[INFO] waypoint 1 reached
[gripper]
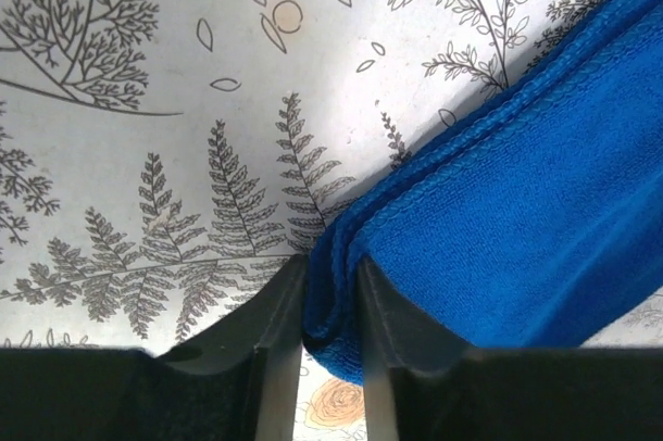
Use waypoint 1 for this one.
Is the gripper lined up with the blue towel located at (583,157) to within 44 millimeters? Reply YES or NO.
NO

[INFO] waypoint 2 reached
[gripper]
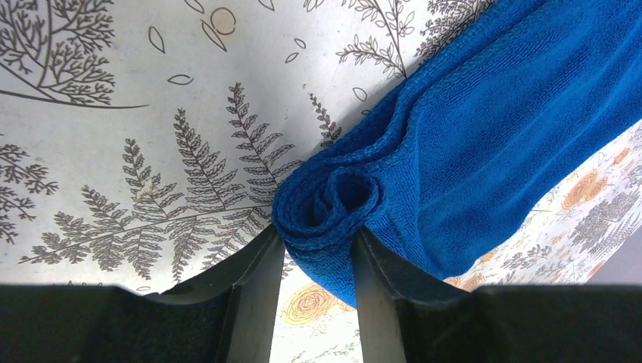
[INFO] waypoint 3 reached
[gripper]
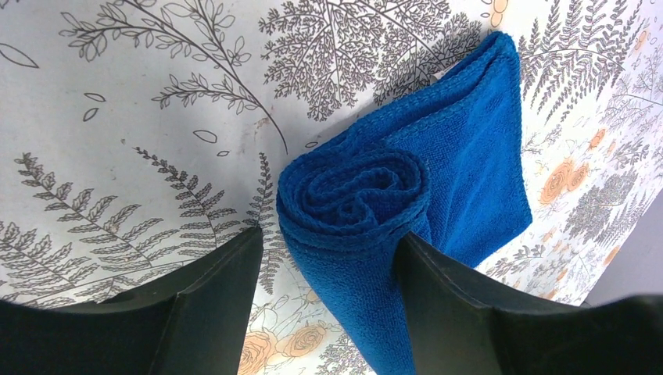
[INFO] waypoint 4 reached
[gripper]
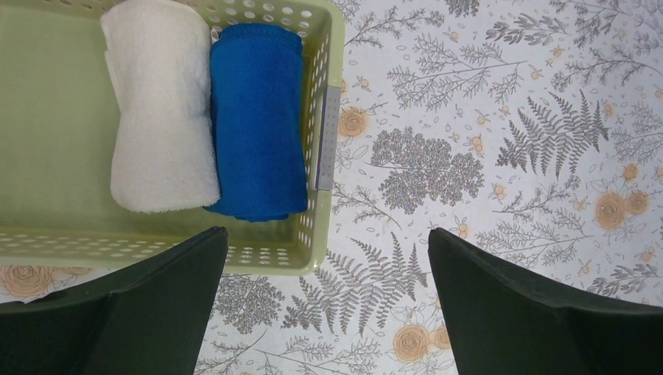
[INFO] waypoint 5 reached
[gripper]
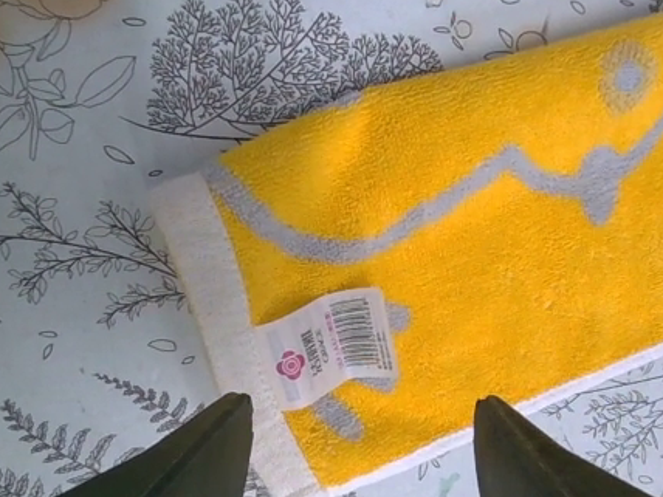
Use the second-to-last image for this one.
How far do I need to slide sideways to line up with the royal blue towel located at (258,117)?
55 millimeters to the left

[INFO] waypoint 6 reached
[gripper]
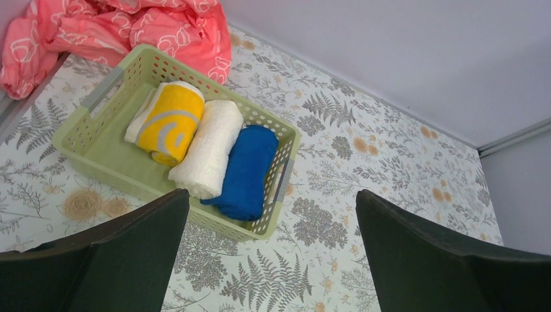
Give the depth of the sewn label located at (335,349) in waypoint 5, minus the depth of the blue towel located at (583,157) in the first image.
50 millimeters

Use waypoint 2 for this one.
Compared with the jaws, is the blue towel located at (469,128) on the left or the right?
right

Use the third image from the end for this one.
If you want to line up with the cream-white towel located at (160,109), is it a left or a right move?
left

